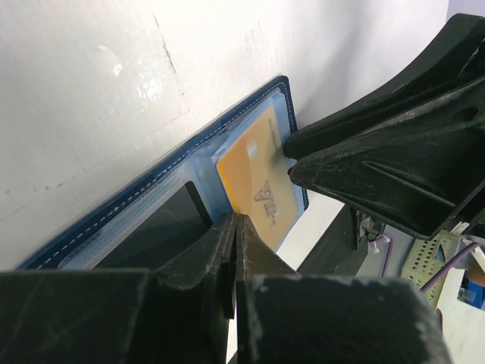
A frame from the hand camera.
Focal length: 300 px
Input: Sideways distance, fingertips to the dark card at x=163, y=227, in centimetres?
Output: It's 3.1 cm to the left.
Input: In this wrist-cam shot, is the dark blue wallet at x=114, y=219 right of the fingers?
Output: No.
